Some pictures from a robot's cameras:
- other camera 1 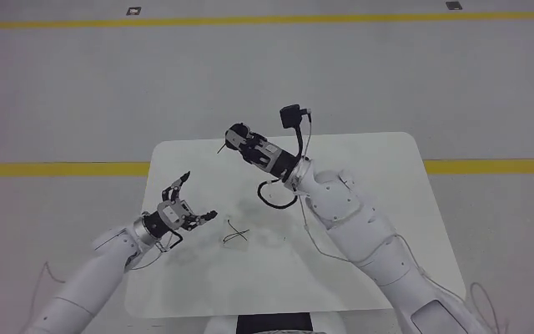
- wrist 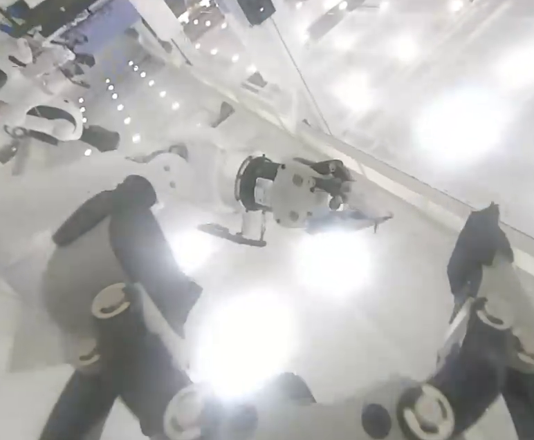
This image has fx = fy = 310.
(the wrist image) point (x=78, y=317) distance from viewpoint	0.09m
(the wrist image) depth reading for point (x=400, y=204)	3.26m
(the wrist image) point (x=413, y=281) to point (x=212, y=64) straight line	6.23m
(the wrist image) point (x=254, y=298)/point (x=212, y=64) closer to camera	point (x=254, y=298)
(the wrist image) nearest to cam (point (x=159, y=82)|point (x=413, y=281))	point (x=413, y=281)
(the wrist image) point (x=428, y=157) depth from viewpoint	3.03m
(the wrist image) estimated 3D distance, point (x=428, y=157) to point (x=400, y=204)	0.58m
